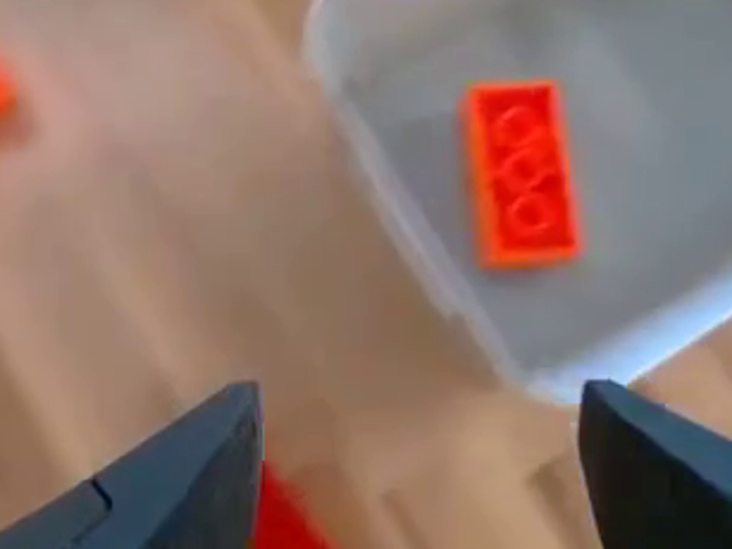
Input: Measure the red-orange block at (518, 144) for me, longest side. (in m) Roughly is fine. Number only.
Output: 0.07
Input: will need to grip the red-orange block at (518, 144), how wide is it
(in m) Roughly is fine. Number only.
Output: 0.04
